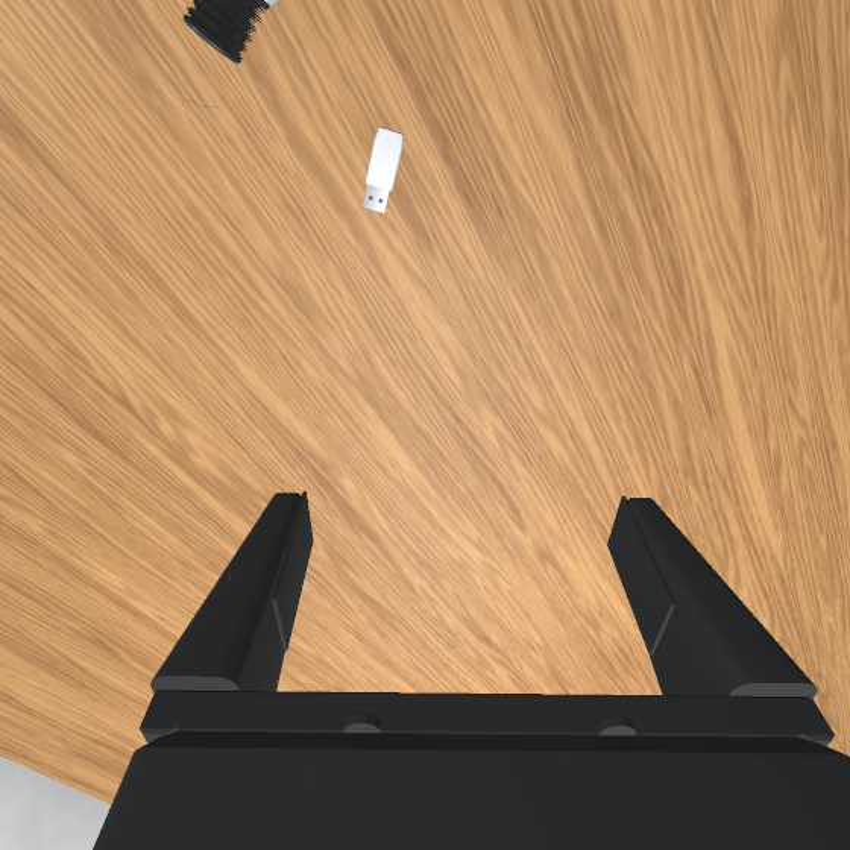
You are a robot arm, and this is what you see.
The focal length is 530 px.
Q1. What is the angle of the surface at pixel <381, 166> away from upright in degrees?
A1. 90

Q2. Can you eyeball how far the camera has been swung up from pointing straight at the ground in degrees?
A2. 33

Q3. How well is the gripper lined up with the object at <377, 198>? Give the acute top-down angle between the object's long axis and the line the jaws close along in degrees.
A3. 75

